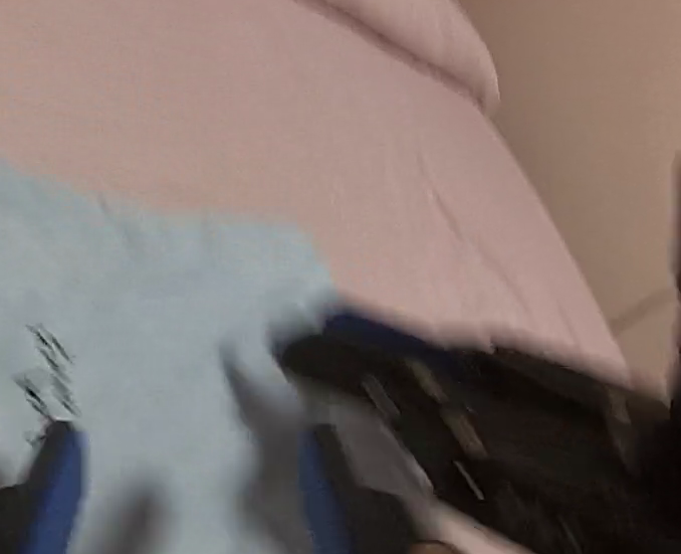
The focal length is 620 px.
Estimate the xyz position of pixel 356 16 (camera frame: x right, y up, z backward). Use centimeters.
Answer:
(2.5, 25.9, -58.7)

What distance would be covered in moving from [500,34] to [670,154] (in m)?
0.444

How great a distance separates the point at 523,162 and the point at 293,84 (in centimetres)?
94.4

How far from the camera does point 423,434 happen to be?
0.167 metres

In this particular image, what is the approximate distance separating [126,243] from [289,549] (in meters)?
0.121

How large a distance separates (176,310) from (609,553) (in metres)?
0.160

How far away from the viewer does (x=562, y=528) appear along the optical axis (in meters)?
0.141

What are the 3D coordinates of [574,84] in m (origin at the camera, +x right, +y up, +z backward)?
(0.502, 0.389, -1.188)

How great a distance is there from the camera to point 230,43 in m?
0.383

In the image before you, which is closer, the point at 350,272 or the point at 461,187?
the point at 350,272

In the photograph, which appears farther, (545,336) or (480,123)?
(480,123)

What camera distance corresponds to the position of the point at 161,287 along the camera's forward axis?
0.213 m

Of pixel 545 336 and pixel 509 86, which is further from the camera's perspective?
pixel 509 86

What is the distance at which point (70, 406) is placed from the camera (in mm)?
157

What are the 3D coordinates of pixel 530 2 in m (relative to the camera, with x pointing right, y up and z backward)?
(0.442, 0.585, -1.222)

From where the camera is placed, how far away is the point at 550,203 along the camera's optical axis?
48.35 inches

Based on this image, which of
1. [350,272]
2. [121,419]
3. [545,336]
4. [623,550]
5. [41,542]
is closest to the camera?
[41,542]

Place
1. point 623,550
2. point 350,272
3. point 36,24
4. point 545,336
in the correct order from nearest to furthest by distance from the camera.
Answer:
point 623,550 < point 36,24 < point 350,272 < point 545,336

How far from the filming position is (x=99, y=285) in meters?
0.192

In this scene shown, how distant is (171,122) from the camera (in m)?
0.282

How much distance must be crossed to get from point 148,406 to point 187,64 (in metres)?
0.218

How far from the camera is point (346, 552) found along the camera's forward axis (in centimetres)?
9.5

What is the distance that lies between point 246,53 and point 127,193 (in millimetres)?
199
